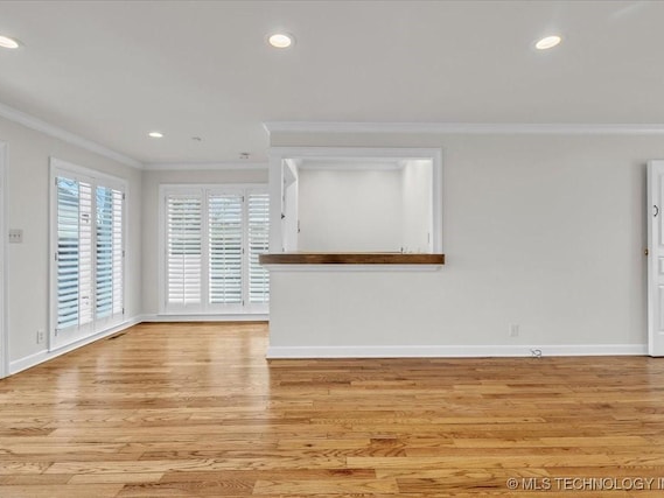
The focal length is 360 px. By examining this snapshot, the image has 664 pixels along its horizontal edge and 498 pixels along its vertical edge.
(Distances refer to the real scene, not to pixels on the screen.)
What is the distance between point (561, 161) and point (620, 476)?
2.99m

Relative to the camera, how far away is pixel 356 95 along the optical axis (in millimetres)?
2990

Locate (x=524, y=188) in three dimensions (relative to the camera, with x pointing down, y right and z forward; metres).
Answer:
(-0.64, 2.02, 3.72)

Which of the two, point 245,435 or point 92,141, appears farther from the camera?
point 92,141

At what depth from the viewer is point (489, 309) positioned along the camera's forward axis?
12.3ft

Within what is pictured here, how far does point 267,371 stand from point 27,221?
2782mm

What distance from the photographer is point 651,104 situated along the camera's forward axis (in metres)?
3.09

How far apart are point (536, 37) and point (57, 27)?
2.77 meters

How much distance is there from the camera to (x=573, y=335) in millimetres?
3704

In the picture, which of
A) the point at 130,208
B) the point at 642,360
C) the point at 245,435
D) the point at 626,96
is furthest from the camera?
the point at 130,208

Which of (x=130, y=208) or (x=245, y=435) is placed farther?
(x=130, y=208)

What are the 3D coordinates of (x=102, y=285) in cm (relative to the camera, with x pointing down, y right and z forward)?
(48, -301, 490)

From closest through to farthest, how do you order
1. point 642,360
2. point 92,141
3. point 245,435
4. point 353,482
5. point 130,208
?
point 353,482 < point 245,435 < point 642,360 < point 92,141 < point 130,208

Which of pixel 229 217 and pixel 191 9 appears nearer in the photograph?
pixel 191 9

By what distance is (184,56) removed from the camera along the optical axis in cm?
241

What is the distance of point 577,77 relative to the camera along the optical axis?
2.62 metres

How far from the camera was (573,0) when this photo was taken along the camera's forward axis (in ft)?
5.90

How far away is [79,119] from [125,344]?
259 centimetres

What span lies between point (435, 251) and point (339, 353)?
147cm

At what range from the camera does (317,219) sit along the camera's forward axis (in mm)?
6034

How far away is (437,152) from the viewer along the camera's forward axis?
3.73 m

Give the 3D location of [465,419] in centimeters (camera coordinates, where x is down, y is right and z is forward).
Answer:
(114, 90, 240)

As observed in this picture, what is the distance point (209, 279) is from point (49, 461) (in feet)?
12.4
